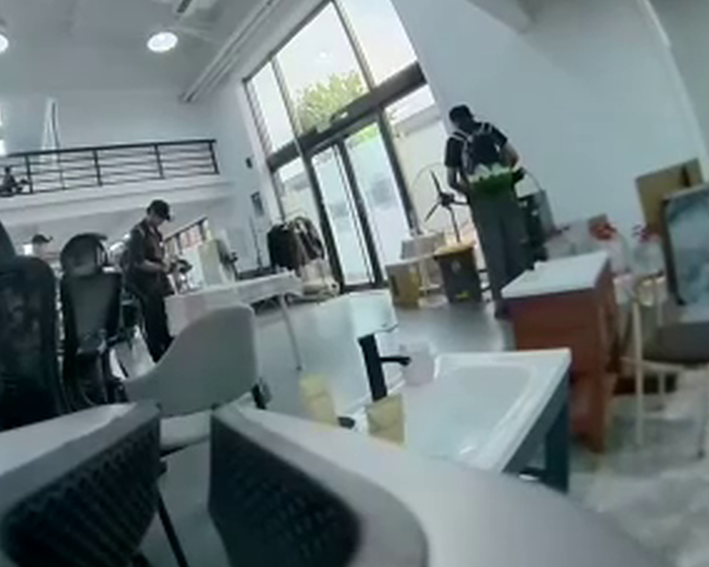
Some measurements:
> If I drew a straight line from the spot at (443, 168) to the sink stand at (485, 405), how long would it be? No need to be exact.
approx. 4.0 meters
> Estimate the distance from the camera to the sink stand at (485, 405). No need to be exact.
approx. 0.9 meters
> If I drew a straight line from the spot at (270, 116) to the spot at (278, 141), how long would it be? No need to be exact.
approx. 0.5 meters
> The spot at (353, 365) or the spot at (443, 168), which one's closer?
the spot at (353, 365)
